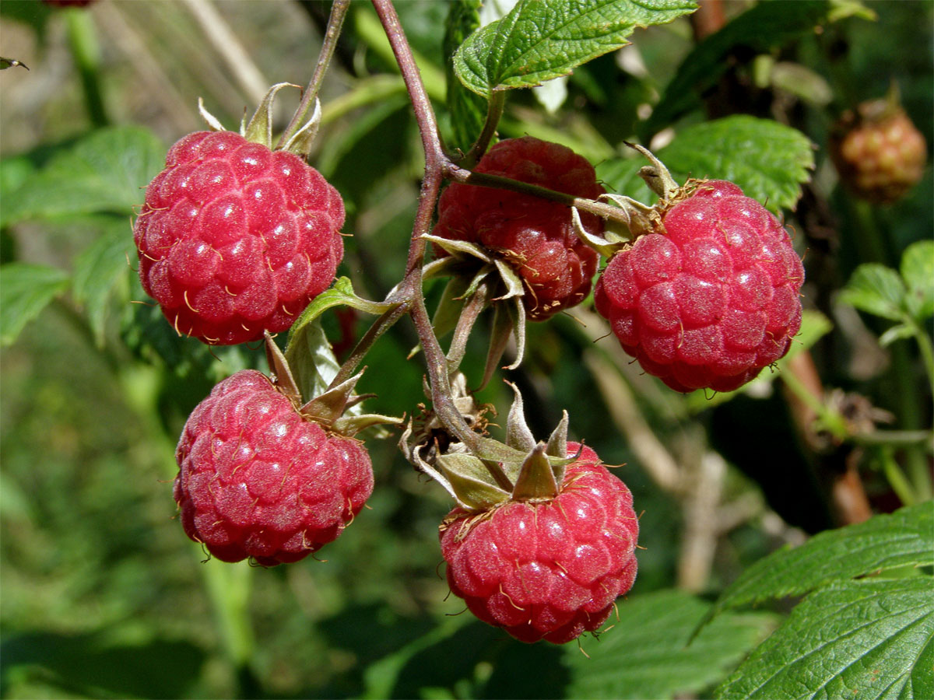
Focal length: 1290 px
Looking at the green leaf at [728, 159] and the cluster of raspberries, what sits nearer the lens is the cluster of raspberries.
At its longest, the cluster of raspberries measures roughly 0.05m.
